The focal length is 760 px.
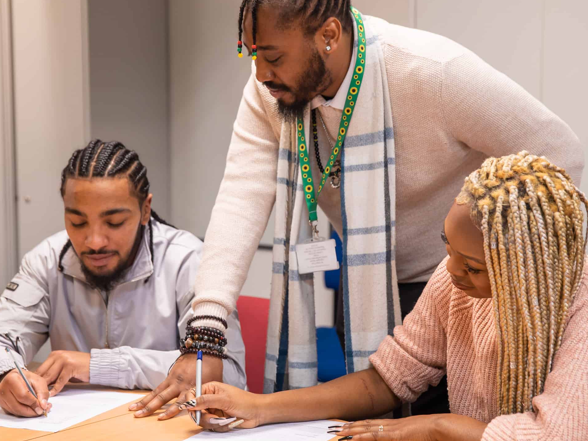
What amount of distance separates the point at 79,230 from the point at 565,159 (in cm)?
119

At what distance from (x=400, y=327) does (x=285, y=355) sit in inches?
15.0

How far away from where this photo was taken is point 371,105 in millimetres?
1702

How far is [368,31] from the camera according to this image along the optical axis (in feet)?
5.61

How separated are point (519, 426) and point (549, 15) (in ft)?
6.57

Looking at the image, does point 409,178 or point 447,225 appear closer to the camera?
point 447,225

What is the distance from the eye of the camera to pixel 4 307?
6.50 feet

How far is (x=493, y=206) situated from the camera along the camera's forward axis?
1231mm

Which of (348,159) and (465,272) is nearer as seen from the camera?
(465,272)

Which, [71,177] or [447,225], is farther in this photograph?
[71,177]

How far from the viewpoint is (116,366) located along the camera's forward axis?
177 cm

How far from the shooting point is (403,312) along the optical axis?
188cm

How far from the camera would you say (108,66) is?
12.8 ft

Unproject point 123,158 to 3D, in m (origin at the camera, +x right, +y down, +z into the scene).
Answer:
(-0.46, -0.17, 2.02)

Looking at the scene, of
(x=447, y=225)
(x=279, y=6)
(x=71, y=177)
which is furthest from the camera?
(x=71, y=177)

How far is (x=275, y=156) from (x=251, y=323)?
1.92 ft

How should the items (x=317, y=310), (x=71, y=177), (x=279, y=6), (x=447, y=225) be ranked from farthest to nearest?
(x=317, y=310) → (x=71, y=177) → (x=279, y=6) → (x=447, y=225)

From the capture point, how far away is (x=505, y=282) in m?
1.24

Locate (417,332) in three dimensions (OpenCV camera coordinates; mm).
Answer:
(251, 228, 1546)

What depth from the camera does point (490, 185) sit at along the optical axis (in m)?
1.25

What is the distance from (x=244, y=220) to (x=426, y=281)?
48cm

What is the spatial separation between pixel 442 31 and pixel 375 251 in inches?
63.3

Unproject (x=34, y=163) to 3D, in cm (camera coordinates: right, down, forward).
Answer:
(-141, -31, 407)
